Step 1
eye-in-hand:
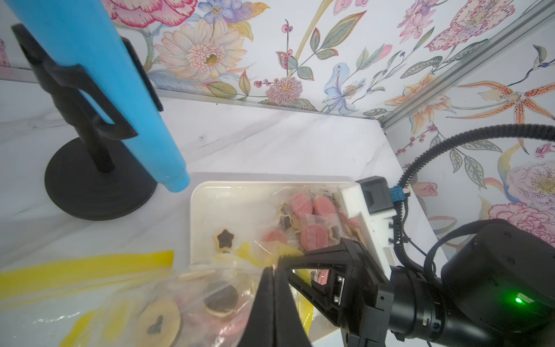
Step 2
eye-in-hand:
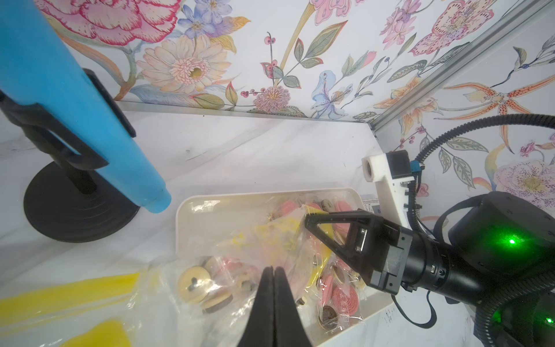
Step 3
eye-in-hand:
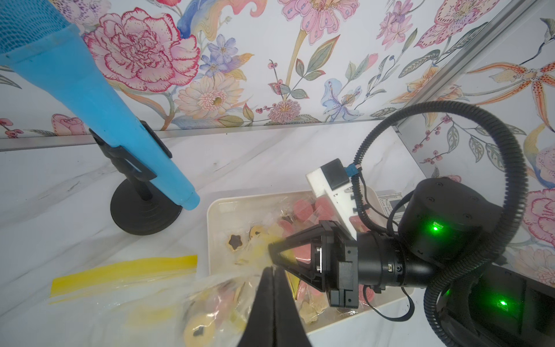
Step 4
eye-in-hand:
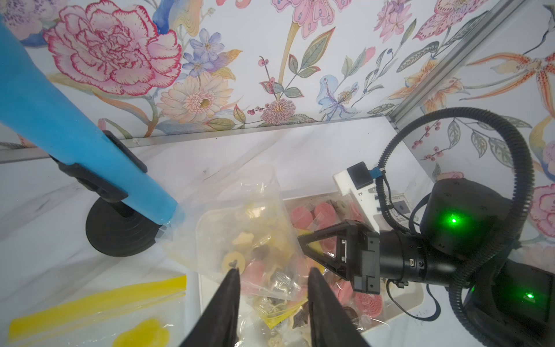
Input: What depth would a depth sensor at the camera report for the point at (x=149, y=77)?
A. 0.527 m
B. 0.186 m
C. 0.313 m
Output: C
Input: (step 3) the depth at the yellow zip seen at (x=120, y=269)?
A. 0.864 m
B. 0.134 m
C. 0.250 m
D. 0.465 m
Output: C
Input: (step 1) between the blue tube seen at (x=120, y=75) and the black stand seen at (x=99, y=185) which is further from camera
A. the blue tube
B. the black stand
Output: B
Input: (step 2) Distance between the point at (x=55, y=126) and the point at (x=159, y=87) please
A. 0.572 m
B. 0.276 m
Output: B
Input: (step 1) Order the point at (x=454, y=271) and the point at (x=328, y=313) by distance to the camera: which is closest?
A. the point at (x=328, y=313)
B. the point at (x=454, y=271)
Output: B
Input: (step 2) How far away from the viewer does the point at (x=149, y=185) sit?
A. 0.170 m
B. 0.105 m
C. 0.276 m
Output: A
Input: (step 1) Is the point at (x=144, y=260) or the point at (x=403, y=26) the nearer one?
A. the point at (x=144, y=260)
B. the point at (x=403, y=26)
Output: A
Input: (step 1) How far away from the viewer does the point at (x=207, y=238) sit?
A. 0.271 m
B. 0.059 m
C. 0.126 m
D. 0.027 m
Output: A
